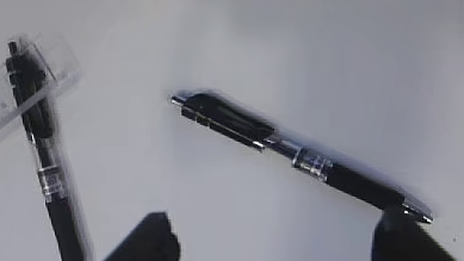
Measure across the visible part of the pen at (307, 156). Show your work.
Real size: about 14.6 cm
Edge pixels: (178, 95), (431, 216)
Size in pixels = sqrt((431 - 178)^2 + (216 - 95)^2) = 280 px
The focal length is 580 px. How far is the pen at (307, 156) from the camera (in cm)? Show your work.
Depth = focal length * real size / size in pixels = 580 * 14.6 / 280 = 30.2 cm
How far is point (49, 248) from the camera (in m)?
0.35
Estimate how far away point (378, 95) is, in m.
0.29
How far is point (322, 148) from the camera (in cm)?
30.3
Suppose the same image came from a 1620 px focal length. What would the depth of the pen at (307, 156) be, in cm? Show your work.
Depth = focal length * real size / size in pixels = 1620 * 14.6 / 280 = 84.5 cm
